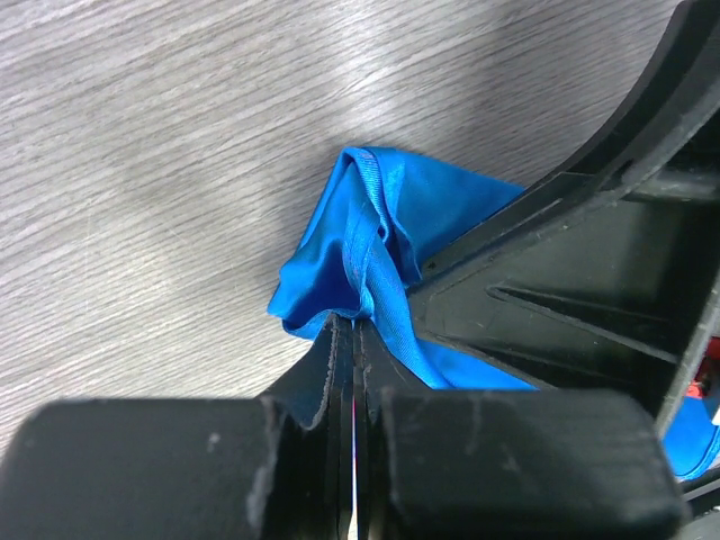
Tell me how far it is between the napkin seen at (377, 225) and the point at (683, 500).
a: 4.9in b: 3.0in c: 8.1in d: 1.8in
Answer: a: 4.9in
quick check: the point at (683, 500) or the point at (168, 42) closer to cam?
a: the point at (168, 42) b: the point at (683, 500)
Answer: b: the point at (683, 500)
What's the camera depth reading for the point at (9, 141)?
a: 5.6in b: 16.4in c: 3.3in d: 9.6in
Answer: a: 5.6in
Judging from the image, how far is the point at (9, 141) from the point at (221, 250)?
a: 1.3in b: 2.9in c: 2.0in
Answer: b: 2.9in
